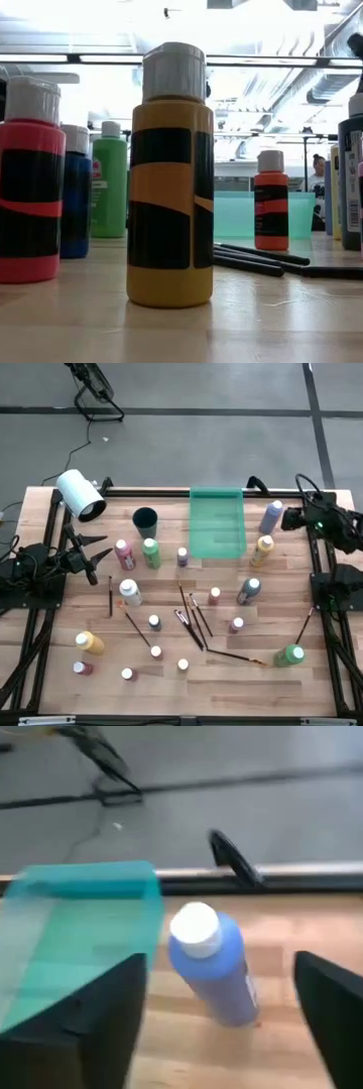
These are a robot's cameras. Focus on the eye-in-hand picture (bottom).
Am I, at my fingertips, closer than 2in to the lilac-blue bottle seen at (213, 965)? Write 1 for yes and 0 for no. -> 0
